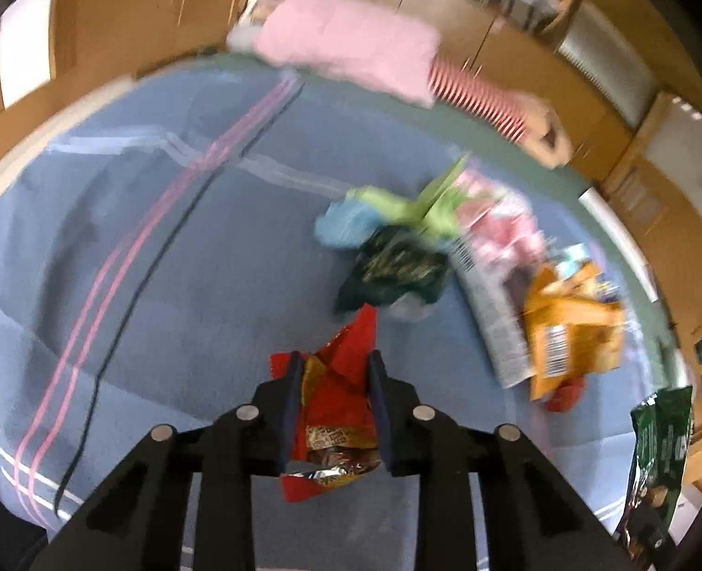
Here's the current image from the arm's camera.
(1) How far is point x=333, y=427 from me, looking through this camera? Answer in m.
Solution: Close to 0.107 metres.
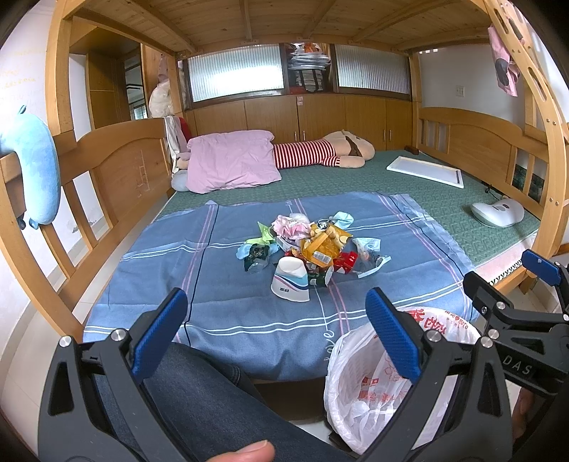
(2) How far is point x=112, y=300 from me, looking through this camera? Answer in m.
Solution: Close to 0.459 metres.
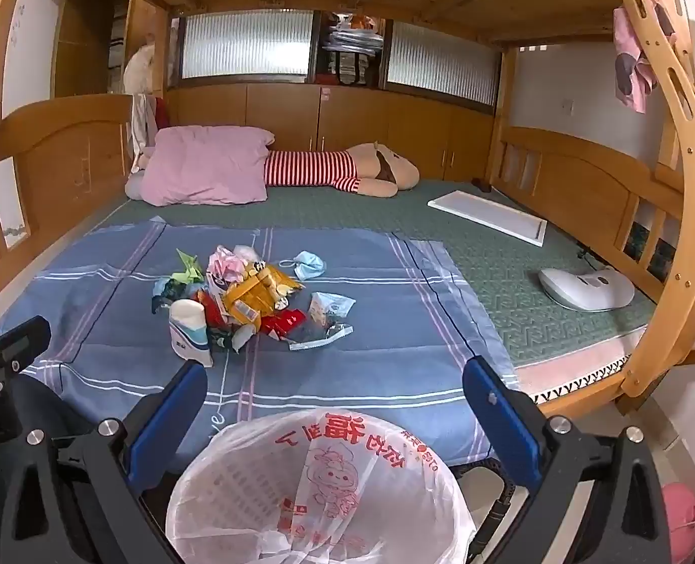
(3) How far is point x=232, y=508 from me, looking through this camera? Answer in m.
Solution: Close to 0.291 metres.
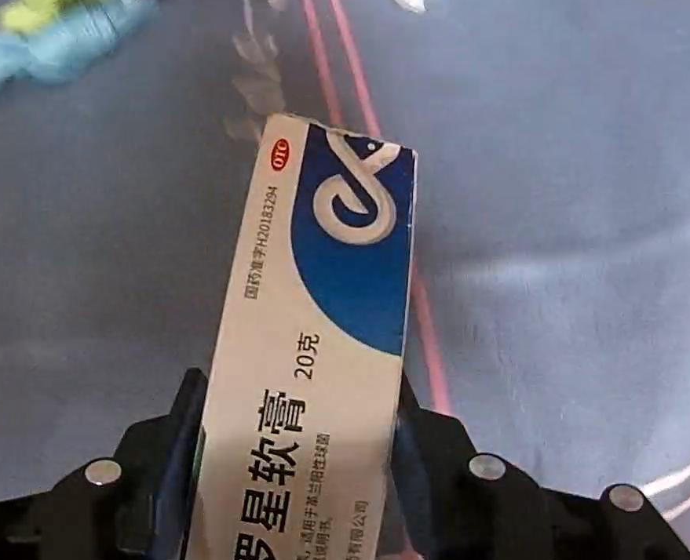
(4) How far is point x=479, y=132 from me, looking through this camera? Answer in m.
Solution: Close to 0.185 metres.
